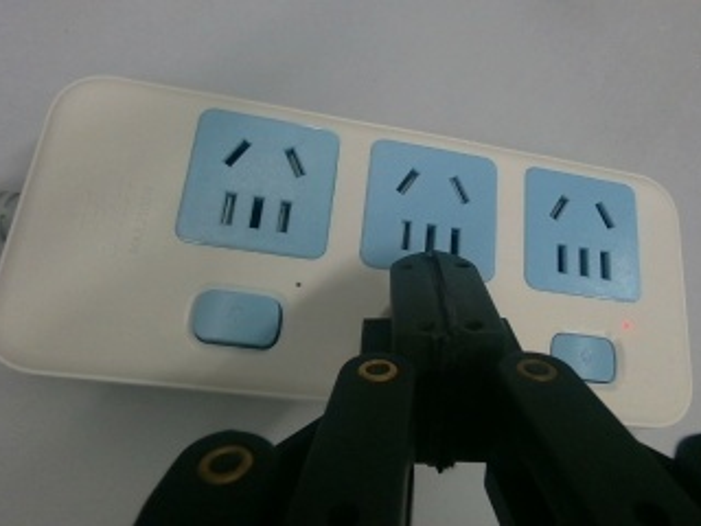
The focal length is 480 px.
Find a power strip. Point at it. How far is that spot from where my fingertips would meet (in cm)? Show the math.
Where the fingertips would meet: pixel (426, 294), depth ≈ 11.4 cm
Power strip: pixel (222, 213), depth ≈ 10.9 cm
Ahead = object depth - fingertip depth = 10.9 - 11.4 = -0.5 cm
Right of the fingertips ≈ -4.7 cm
Down from the fingertips ≈ -1.9 cm
Distance = √(ahead² + right² + down²) = √((-0.5)² + (-4.7)² + (-1.9)²) = 5.1 cm
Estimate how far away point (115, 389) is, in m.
0.124
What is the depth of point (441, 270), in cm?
9.1
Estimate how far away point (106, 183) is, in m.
0.106
